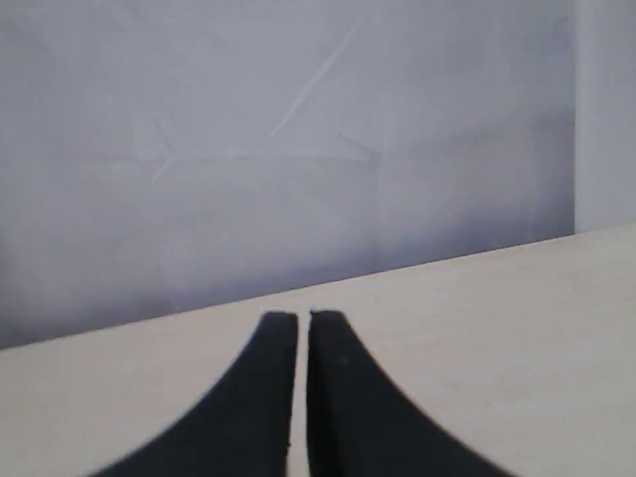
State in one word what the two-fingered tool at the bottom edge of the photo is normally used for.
Gripping
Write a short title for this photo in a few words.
Empty pale surface before a grey backdrop
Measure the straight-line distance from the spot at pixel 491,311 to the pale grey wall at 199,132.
36.6 cm
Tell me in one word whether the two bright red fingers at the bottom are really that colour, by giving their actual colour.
Black
